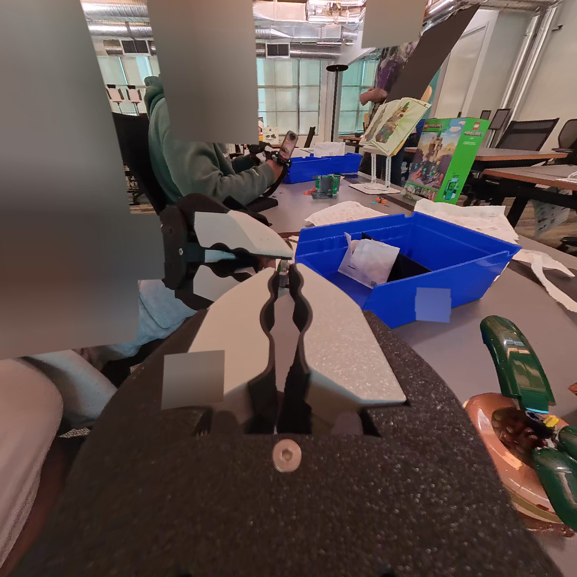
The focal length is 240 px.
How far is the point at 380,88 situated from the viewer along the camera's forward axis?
2.126m

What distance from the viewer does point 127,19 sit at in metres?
4.250

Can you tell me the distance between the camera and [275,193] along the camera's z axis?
111.1cm

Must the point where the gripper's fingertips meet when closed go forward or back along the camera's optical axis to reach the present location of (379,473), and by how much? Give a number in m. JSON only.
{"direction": "back", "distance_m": 0.096}

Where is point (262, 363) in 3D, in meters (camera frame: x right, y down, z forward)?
(-0.008, 0.023, 0.073)

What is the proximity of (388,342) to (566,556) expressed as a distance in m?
0.260

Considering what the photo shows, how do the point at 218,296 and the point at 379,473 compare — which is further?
the point at 218,296

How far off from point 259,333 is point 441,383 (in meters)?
0.056

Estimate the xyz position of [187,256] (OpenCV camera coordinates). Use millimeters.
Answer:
(-84, -27, 201)

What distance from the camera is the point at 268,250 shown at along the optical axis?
0.149 m

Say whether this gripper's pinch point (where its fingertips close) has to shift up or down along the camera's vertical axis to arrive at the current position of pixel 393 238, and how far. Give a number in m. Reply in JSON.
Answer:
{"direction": "up", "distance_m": 0.101}

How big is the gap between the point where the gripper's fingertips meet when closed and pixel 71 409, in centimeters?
31.8

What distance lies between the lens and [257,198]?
87.5cm

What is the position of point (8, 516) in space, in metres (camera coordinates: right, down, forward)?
(-0.208, 0.169, 0.180)

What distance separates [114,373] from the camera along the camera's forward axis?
1.187 feet

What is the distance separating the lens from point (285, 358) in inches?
12.93

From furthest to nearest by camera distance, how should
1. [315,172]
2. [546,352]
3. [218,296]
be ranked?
[315,172] > [546,352] > [218,296]

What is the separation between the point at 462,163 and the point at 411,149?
4.885 feet

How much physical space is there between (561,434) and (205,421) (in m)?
0.234

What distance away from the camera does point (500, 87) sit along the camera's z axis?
170.90 inches

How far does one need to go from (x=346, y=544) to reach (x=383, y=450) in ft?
0.056

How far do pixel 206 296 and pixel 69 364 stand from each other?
18.9 cm

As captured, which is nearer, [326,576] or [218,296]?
[326,576]

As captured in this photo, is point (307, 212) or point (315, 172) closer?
point (307, 212)

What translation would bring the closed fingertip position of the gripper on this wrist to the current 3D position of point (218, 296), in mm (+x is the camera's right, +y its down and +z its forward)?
(-51, 17, 38)

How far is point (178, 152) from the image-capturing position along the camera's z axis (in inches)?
28.32

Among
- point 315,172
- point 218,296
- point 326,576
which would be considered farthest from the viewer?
point 315,172
